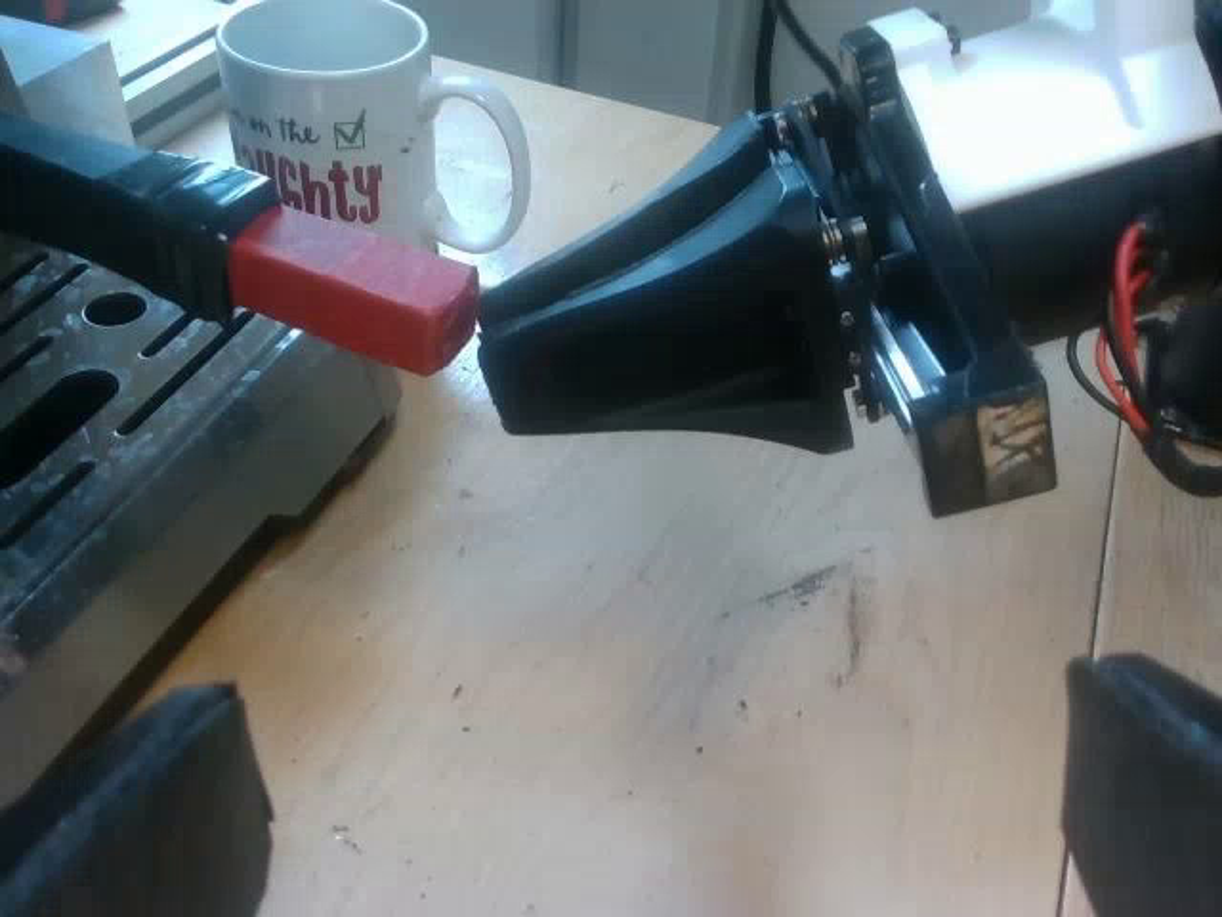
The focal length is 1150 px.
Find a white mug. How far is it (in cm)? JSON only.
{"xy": [325, 115], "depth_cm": 43.7}
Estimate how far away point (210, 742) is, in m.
0.107
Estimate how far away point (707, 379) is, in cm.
23.4
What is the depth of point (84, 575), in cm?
30.1
